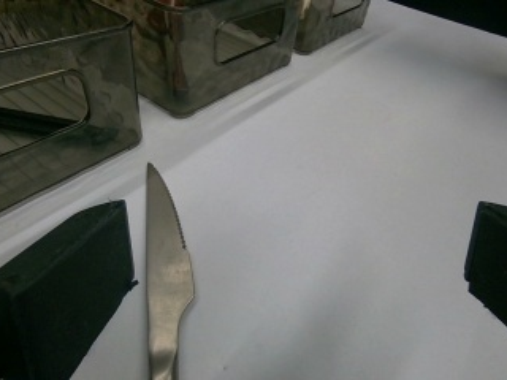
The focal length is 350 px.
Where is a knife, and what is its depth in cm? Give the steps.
Position in the image: (168, 258)
Edges: (148, 271), (191, 270)
Size in pixels = sqrt((191 - 148)**2 + (271 - 270)**2) = 43 px
Real size ~ 2.0 cm
Depth = focal length * real size / size in pixels = 350 * 2.0 / 43 = 16.3 cm
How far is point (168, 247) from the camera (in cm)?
17.3
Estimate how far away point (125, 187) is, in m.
0.200
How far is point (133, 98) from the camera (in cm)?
20.4
